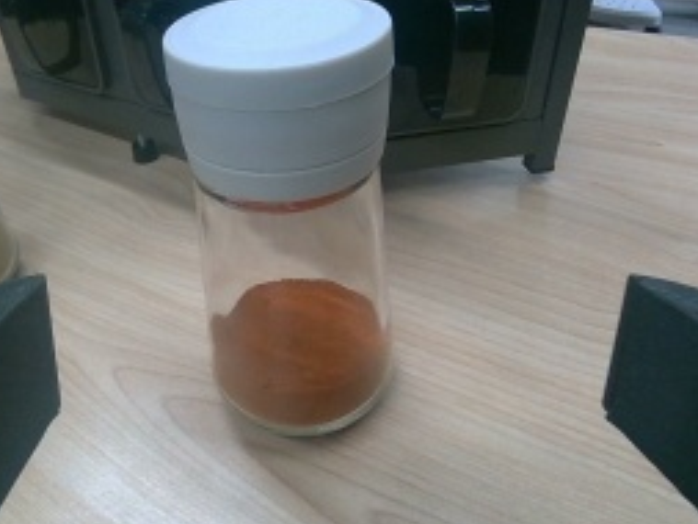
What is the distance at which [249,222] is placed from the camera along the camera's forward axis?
15.7 cm

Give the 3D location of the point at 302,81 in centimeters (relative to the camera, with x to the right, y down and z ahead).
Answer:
(-1.0, -3.9, 12.9)

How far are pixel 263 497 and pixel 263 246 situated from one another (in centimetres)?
8.7

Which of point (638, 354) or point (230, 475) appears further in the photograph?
point (230, 475)

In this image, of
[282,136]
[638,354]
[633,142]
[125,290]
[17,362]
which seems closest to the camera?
[17,362]

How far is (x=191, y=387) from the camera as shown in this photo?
0.227m

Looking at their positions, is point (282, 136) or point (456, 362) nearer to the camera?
point (282, 136)

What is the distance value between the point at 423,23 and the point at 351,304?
0.481 ft

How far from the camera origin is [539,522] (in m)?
0.188

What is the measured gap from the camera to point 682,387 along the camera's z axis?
8.8 centimetres

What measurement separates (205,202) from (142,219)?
0.173m

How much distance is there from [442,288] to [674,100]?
244mm

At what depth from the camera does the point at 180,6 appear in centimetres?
27.4

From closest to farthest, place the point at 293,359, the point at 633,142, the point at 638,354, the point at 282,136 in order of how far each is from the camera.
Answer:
the point at 638,354
the point at 282,136
the point at 293,359
the point at 633,142

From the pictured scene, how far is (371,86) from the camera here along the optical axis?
0.139 metres

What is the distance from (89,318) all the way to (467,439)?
6.57 inches

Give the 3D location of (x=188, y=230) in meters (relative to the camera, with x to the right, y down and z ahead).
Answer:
(-0.085, -0.017, 0.310)

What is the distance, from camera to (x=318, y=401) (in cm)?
19.3

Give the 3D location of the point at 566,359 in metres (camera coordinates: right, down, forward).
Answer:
(0.081, 0.037, 0.238)

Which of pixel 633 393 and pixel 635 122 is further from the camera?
pixel 635 122

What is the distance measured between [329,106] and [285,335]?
0.072 meters

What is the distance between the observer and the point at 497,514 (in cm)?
18.9

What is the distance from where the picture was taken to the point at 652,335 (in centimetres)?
9.3
